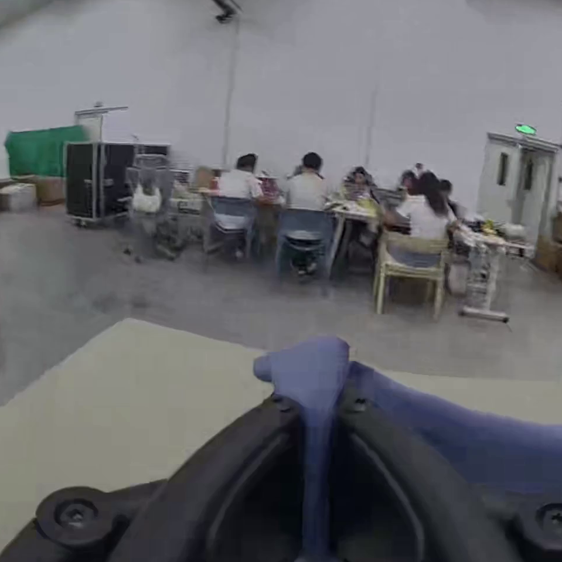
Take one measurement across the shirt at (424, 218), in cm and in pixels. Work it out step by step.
Physical size: about 44.2 cm
Endpoints: (397, 207), (446, 228)
Size in the image = sqrt((446 - 397)^2 + (228 - 207)^2) = 53 px
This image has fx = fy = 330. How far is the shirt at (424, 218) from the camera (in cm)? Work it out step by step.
Distance = focal length * physical size / size in the image = 330 * 44.2 / 53 = 275.2 cm
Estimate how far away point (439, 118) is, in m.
5.164
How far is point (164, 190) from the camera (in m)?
3.142
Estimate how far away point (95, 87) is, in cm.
584.6
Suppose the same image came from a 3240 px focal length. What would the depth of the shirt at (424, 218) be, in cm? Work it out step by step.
Distance = focal length * physical size / size in the image = 3240 * 44.2 / 53 = 2702.0 cm
